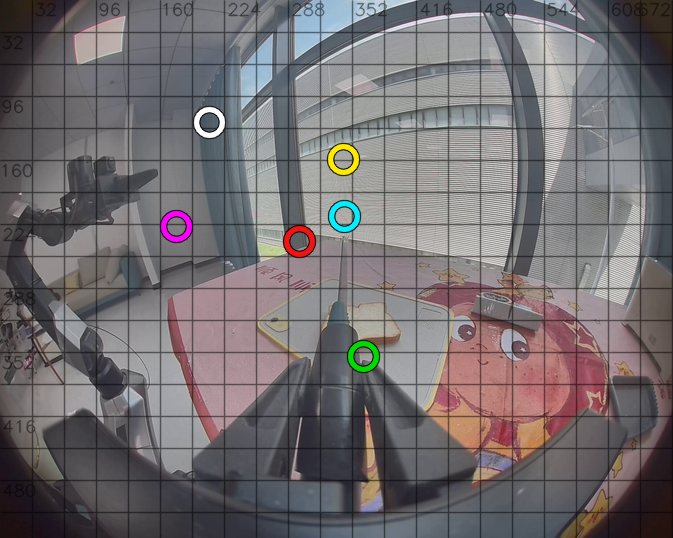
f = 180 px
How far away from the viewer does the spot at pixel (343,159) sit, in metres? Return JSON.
{"answer_m": 1.03}

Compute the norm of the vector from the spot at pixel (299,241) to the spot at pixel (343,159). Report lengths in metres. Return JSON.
{"answer_m": 0.73}

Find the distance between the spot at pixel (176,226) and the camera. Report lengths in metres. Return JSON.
{"answer_m": 2.35}

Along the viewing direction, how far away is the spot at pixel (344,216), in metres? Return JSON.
{"answer_m": 1.19}

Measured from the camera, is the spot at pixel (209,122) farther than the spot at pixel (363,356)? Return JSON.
{"answer": true}

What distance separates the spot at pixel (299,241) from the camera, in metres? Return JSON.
{"answer_m": 1.48}

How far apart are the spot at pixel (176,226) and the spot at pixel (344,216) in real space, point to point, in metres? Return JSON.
{"answer_m": 2.92}

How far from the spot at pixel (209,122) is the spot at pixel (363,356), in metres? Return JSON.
{"answer_m": 2.86}

